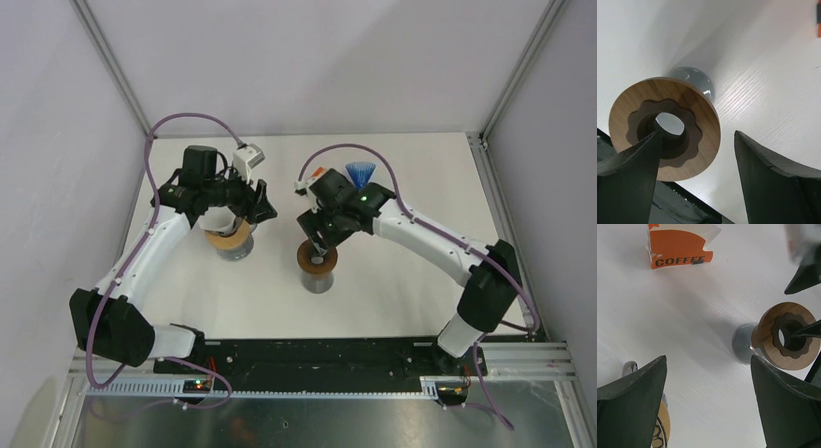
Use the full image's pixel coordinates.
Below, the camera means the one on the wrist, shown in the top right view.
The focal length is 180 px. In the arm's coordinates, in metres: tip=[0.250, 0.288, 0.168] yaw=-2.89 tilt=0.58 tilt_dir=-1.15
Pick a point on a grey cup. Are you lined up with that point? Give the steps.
Grey cup: pixel (693, 79)
Going straight down, the gripper lands at: (698, 131)
Offset right in the image ≈ -0.023 m
Offset up in the image ≈ 0.024 m
Image right, in the arm's axes = (cos(yaw), sin(yaw)) = (cos(-2.89), sin(-2.89)) = (-0.969, -0.249)
Image up, in the arm's axes = (-sin(yaw), cos(yaw)) = (0.249, -0.969)
Move = offset right × image right + offset up × image up = -0.023 × (-0.969, -0.249) + 0.024 × (0.249, -0.969) = (0.028, -0.018) m
Target = tip + move = (0.250, 0.288) + (0.028, -0.018) = (0.278, 0.270) m
Distance to move = √(0.028² + (-0.018)²) = 0.033 m
Lined up (within 0.02 m)? 0.033 ≥ 0.02, so no
